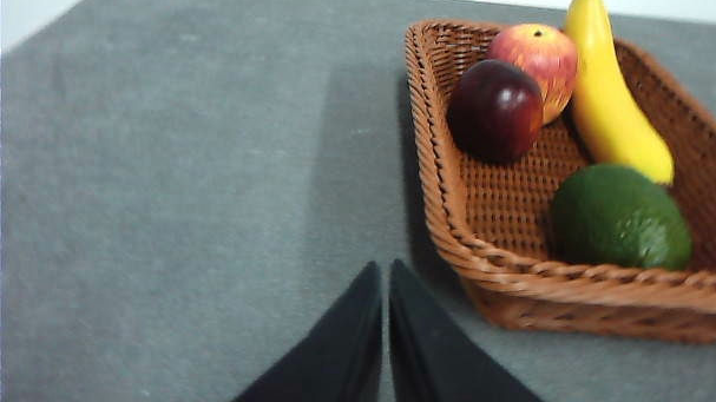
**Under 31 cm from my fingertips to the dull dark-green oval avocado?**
Yep.

